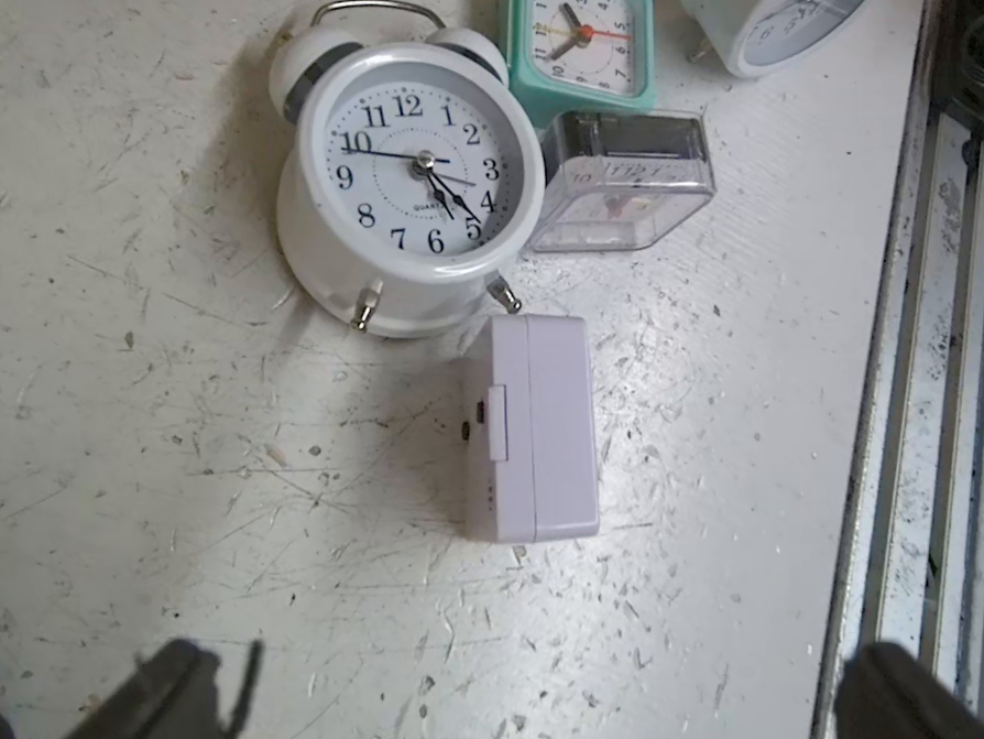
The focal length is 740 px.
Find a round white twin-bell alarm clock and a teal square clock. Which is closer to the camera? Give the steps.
Round white twin-bell alarm clock: at (410, 200), depth ≈ 23.5 cm
Teal square clock: at (578, 18), depth ≈ 29.9 cm
Depths: 23.5 < 29.9
Closer: round white twin-bell alarm clock
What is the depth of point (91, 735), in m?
0.074
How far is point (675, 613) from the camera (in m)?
0.265
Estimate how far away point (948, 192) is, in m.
0.382
